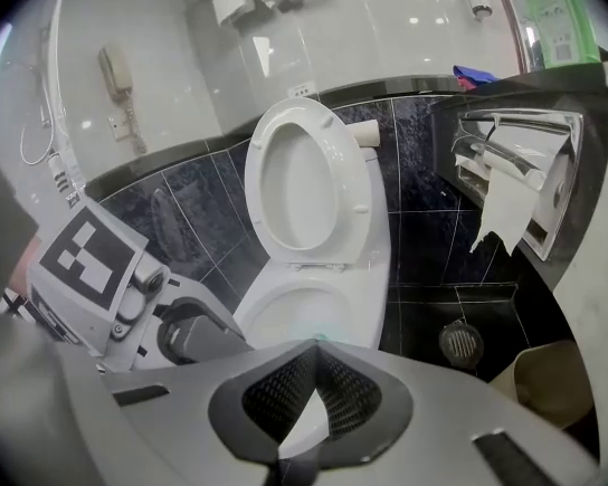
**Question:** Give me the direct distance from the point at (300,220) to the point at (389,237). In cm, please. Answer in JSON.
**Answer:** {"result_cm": 29.6}

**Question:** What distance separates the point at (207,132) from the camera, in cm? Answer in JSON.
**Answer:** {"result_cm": 59.2}

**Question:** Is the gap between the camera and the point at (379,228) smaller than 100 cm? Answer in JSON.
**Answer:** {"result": true}

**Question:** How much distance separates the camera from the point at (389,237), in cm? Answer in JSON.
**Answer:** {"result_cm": 51.1}

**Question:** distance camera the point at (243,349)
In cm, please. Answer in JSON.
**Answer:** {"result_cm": 16.0}

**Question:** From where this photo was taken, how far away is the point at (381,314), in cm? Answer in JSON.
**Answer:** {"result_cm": 31.9}

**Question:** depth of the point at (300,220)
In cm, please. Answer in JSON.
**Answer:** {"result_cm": 48.4}

